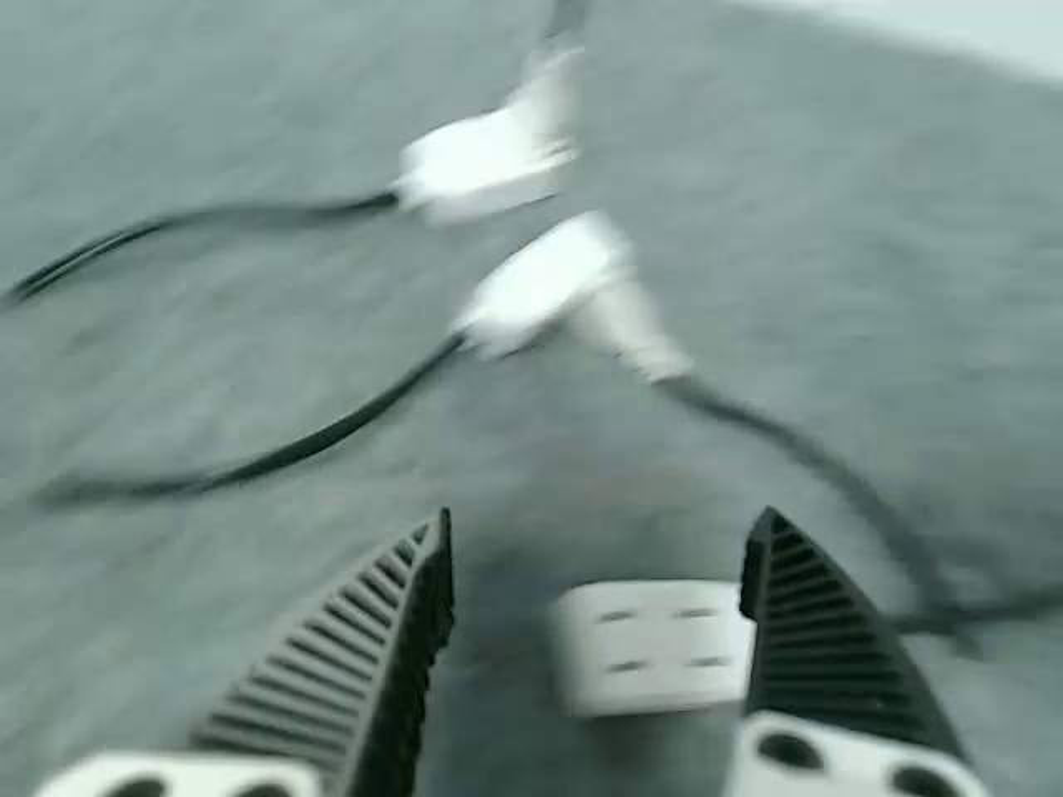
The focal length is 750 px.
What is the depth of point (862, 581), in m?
0.23
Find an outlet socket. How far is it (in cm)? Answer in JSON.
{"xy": [648, 648], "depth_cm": 18.1}
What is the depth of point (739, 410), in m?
0.25
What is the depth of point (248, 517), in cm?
19.4
